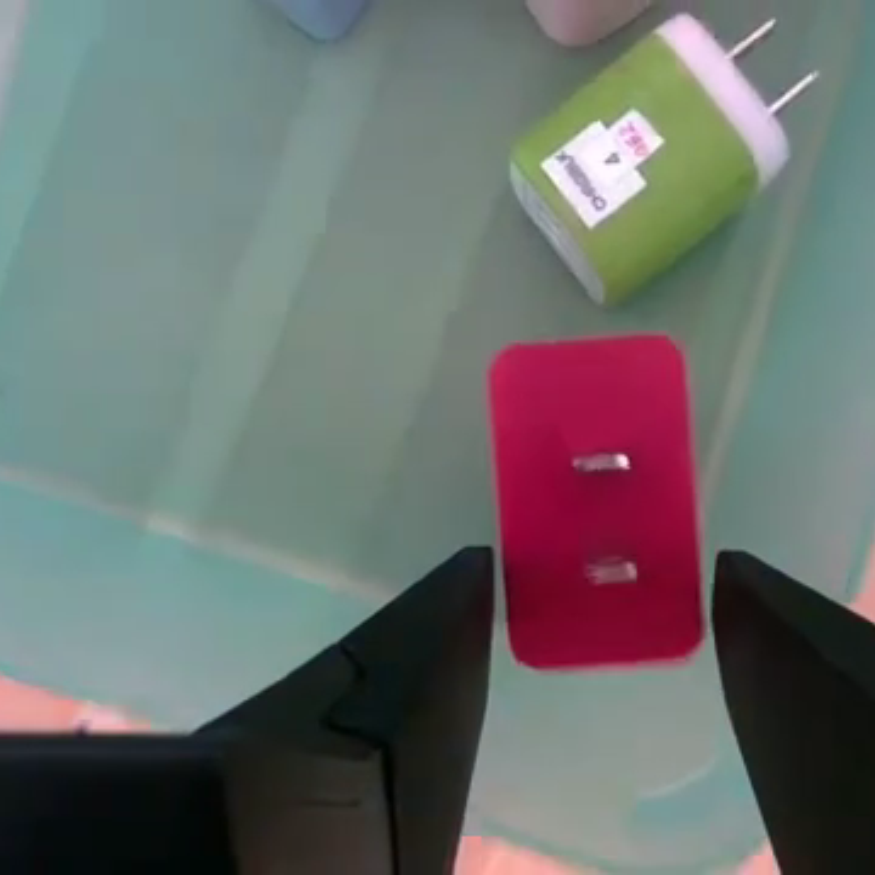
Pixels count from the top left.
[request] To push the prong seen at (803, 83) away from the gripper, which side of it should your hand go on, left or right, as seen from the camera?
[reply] left
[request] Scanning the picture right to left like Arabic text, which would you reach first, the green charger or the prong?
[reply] the prong
